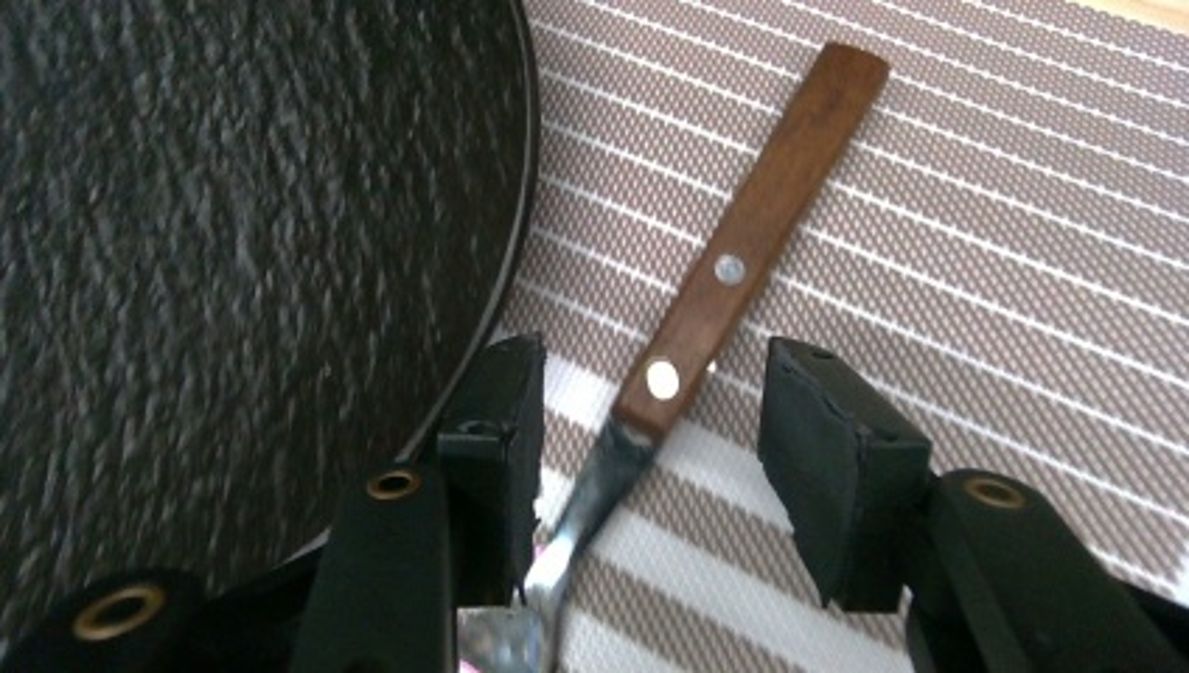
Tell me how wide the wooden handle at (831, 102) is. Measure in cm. 1.4 centimeters
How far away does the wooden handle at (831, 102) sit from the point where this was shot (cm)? 13.4 centimeters
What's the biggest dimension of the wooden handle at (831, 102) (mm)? 98 millimeters
